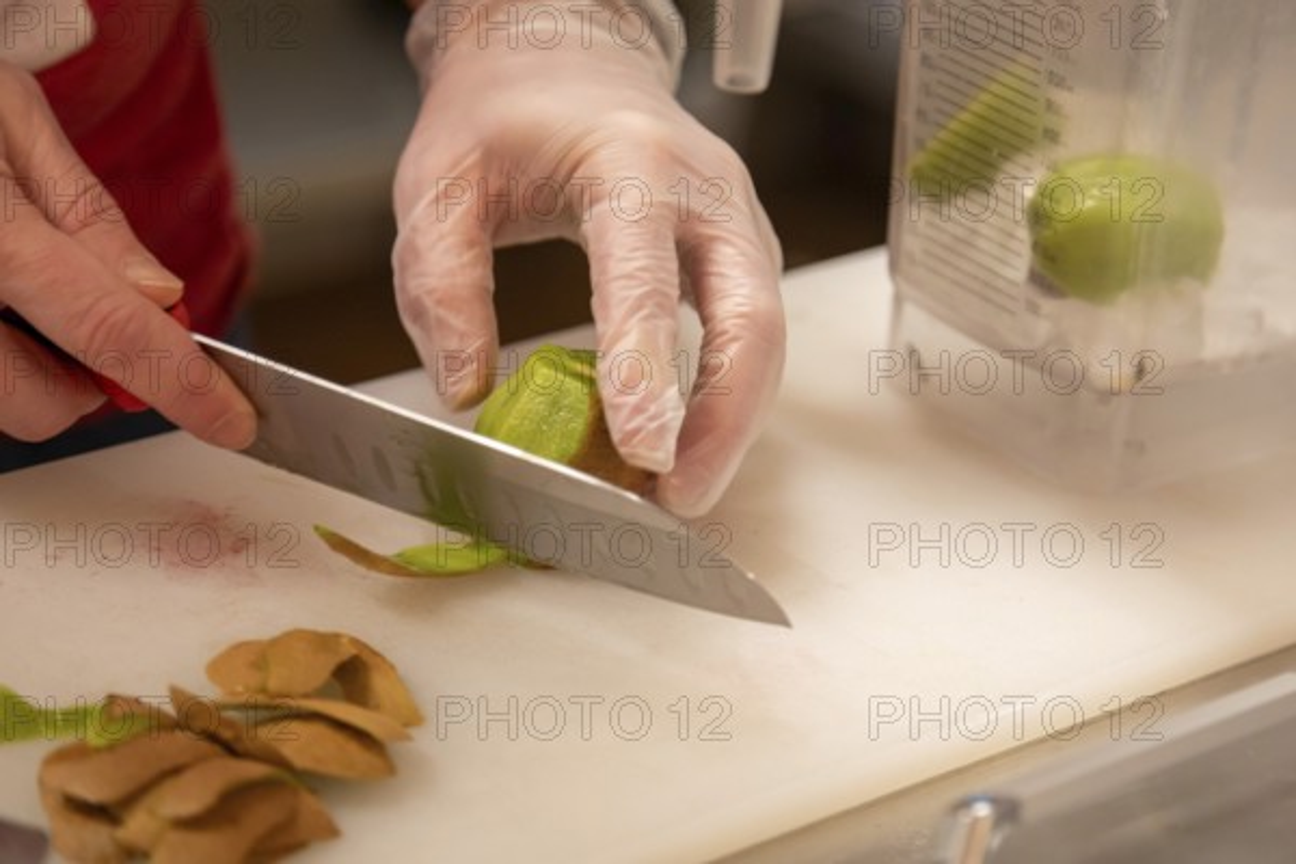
width across the green fruit flesh at pixel (1124,225): 3.9 cm
the green fruit flesh at pixel (1124,225) distance from lens: 87.8 cm
range to the chef's knife at pixel (489,489): 84.9 cm
real distance the chef's knife at pixel (489,489) to the green fruit flesh at pixel (1124,225): 20.1 cm
